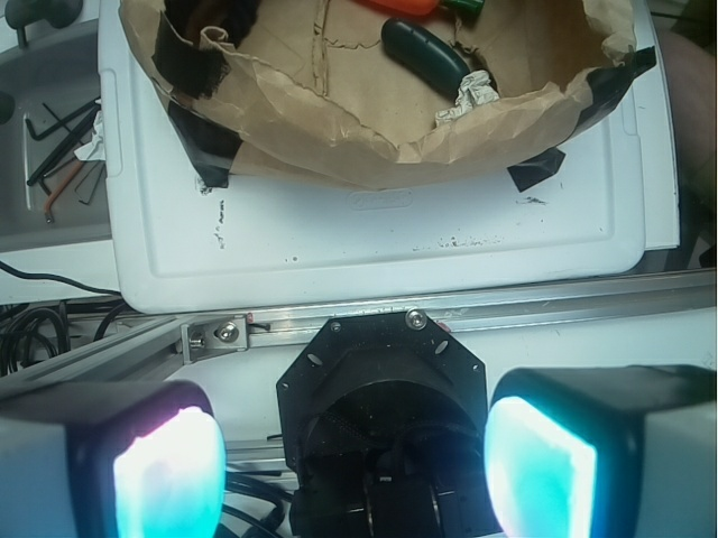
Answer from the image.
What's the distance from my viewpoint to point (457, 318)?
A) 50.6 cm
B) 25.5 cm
B
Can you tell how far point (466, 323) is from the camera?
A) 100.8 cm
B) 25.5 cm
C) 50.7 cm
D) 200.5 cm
B
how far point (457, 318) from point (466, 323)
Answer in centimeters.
0.7 cm
